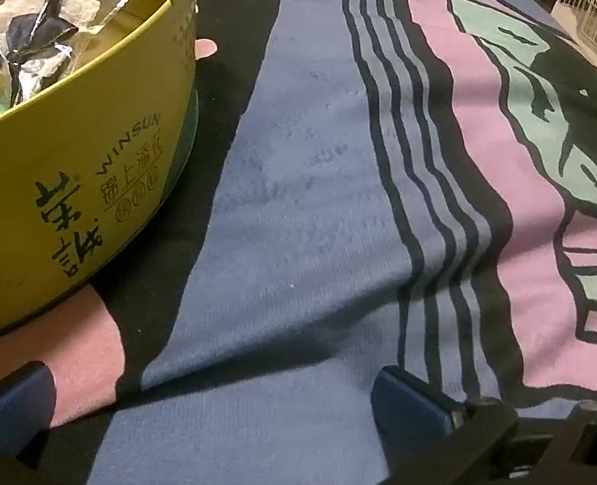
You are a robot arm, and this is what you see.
Camera-to-surface at (63, 26) range?
It's roughly 23.5 cm from the lens.

Distance from the surface at (63, 26) to the surface at (581, 44)?
Close to 184.5 cm.

In this image, which is closer: the surface at (441, 105) or the surface at (183, 211)?
The surface at (183, 211) is nearer the lens.

The surface at (263, 114) closer than 10 cm to the lens?
No.

For this image, determine the depth of the surface at (581, 44).
That's 152.6 cm.

depth of the surface at (553, 197)
The camera is 20.6 cm from the surface at (553, 197).

Guess how far the surface at (531, 53) is from the lens.
Roughly 30.7 cm from the viewpoint.

